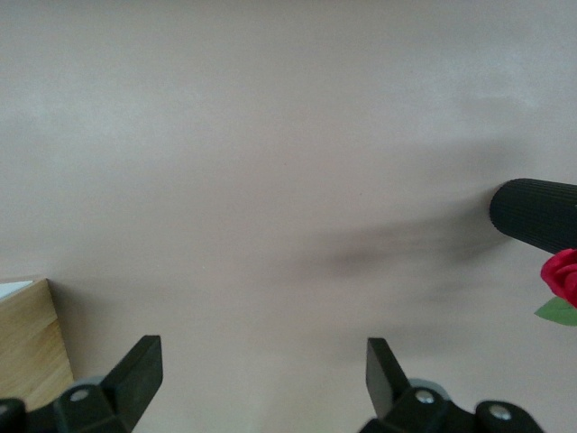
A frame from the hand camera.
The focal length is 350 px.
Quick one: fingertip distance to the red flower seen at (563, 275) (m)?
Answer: 0.254 m
